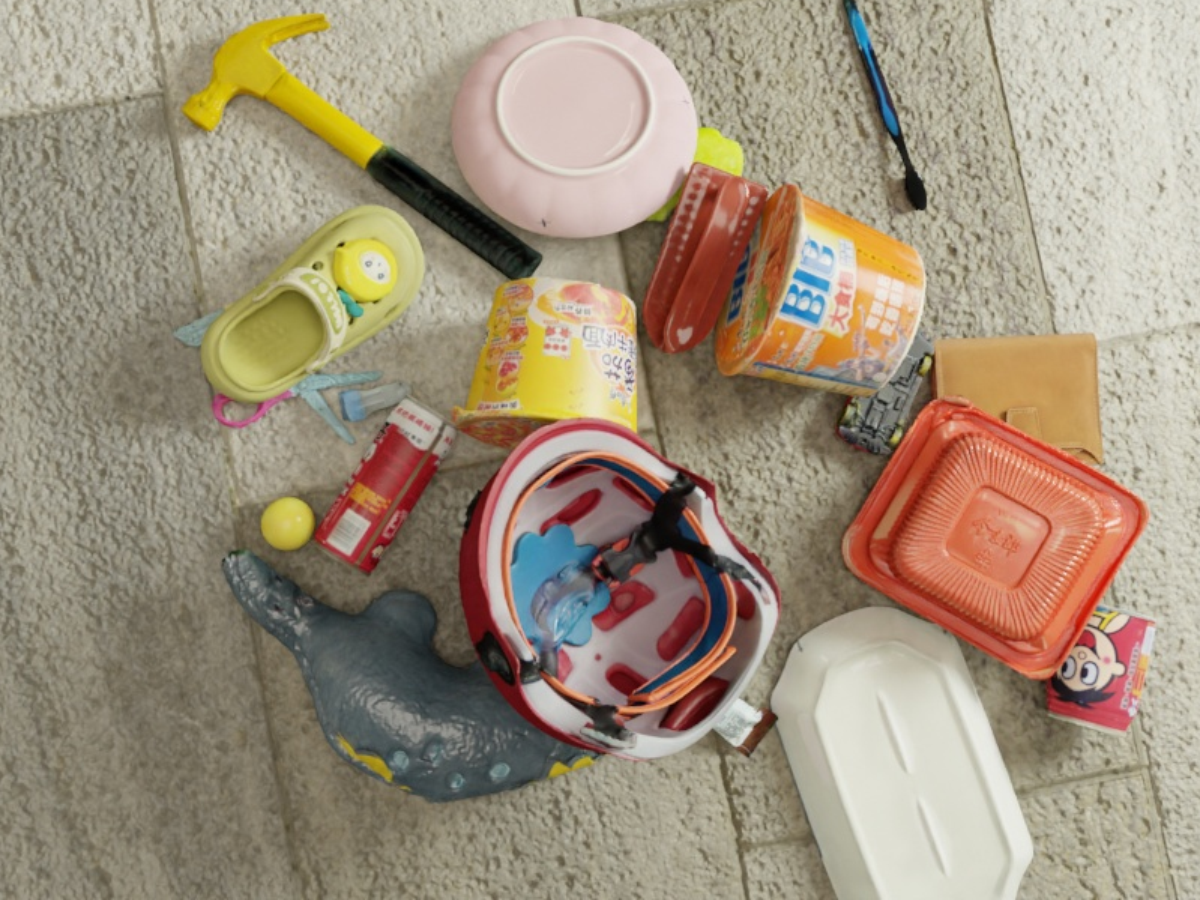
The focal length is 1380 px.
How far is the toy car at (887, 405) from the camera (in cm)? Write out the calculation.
Edges: (921, 334), (863, 450)
Real size parallel to the image plane ≈ 10.2 cm
Size in the image = √((921 - 863)² + (450 - 334)²) = 130 px
Distance = focal length × real size / size in the image = 1380 × 10.2 / 130 = 108.3 cm
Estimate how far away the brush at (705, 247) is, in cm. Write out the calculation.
Edges: (732, 175), (665, 352)
Real size parallel to the image plane ≈ 14.5 cm
Size in the image = √((732 - 665)² + (352 - 175)²) = 189 px
Distance = focal length × real size / size in the image = 1380 × 14.5 / 189 = 105.9 cm
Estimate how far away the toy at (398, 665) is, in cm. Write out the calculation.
Edges: (240, 550), (500, 792)
Real size parallel to the image plane ≈ 26.3 cm
Size in the image = √((500 - 240)² + (792 - 550)²) = 355 px
Distance = focal length × real size / size in the image = 1380 × 26.3 / 355 = 102.2 cm
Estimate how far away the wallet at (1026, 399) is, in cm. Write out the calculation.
Edges: (934, 396), (1098, 396)
Real size parallel to the image plane ≈ 13.0 cm
Size in the image = 1098 - 934 = 164 px
Distance = focal length × real size / size in the image = 1380 × 13.0 / 164 = 109.4 cm
